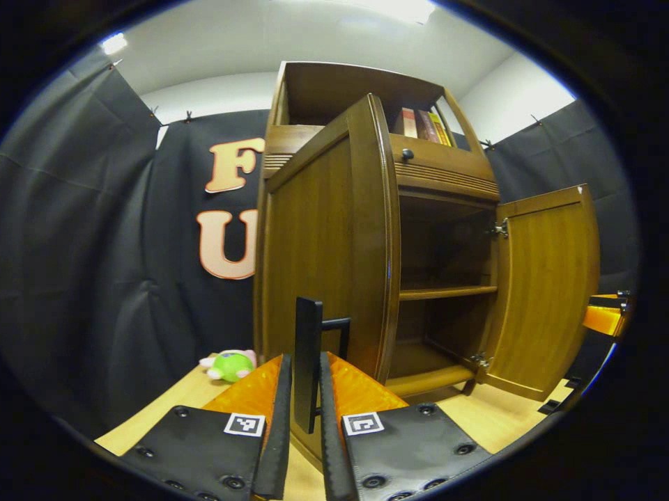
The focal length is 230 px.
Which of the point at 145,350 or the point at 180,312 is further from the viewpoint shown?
the point at 180,312

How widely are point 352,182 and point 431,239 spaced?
673mm

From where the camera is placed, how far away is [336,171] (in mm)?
201

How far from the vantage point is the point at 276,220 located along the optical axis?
0.35 metres

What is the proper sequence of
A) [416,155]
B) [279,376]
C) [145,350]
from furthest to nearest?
[145,350] > [416,155] > [279,376]

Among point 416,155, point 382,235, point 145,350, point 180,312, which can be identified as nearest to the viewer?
point 382,235

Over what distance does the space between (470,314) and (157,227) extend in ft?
3.88

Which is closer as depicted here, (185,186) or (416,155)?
(416,155)

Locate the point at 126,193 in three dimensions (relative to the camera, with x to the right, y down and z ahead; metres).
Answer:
(-0.788, -0.266, 0.551)

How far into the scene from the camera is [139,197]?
63.4cm

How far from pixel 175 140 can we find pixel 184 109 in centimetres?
37.5

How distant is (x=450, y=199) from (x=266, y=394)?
49.2cm

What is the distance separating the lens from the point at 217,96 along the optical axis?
905 mm

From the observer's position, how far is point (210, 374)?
48.0 centimetres

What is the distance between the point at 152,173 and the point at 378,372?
1133 mm

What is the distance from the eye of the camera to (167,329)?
2.323 feet

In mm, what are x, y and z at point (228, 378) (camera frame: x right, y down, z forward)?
(-296, 438, 503)

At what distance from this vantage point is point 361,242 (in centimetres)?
16.6

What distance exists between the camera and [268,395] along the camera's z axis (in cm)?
7.9

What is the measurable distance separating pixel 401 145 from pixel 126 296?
102.5 centimetres

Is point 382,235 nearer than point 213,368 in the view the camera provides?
Yes

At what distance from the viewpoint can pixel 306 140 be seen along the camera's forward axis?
386mm

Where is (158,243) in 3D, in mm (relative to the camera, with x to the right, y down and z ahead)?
(-721, -39, 712)
